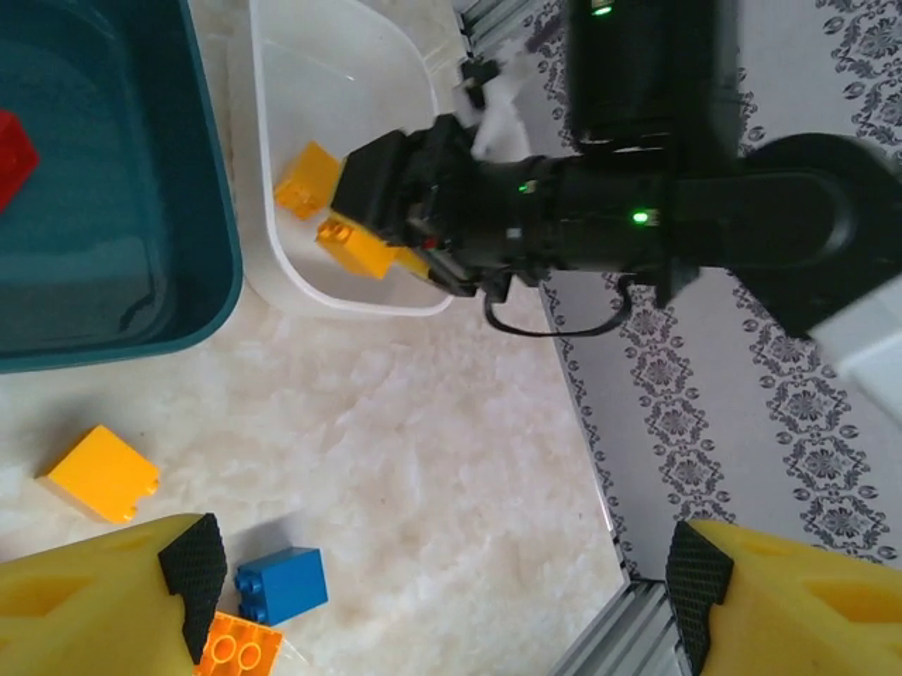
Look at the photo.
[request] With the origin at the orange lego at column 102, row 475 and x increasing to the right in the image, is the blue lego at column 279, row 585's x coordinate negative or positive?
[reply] Positive.
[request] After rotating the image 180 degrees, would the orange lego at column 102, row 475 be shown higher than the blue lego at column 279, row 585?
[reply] No.
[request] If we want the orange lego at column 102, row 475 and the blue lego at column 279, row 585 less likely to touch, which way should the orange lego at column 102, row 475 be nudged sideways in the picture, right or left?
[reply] Left.
